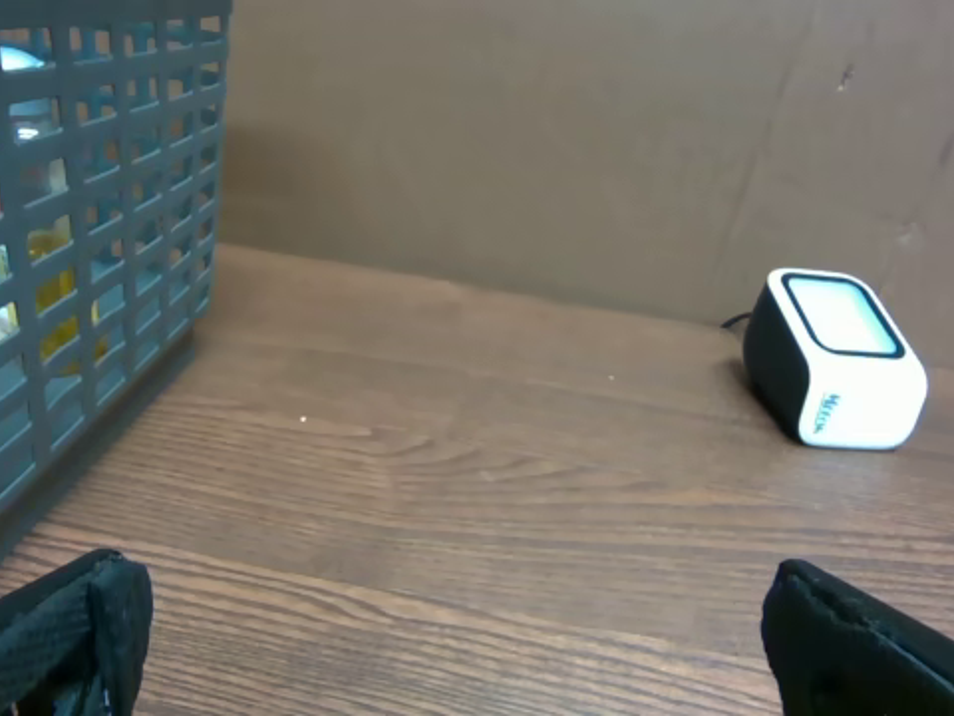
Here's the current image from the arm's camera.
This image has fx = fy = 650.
(1) you're the gripper. is the basket at <32, 279> less than 40 centimeters from your fingertips? True or false?
Solution: True
(2) Would the hand remain short of the scanner at <833, 358> following a 17 centimeters forward move along its axis? True or false?
Solution: True
(3) How far is the scanner at <833, 358> laterally from where the fingertips are?
Solution: 26.1 centimeters to the right, approximately.
